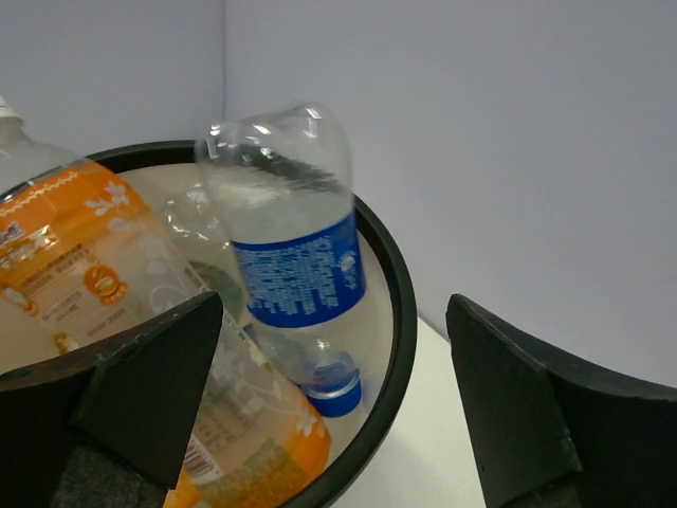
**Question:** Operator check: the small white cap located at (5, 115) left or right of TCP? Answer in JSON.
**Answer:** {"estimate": "left"}

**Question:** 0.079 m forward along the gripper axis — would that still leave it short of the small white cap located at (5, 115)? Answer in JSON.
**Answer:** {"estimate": false}

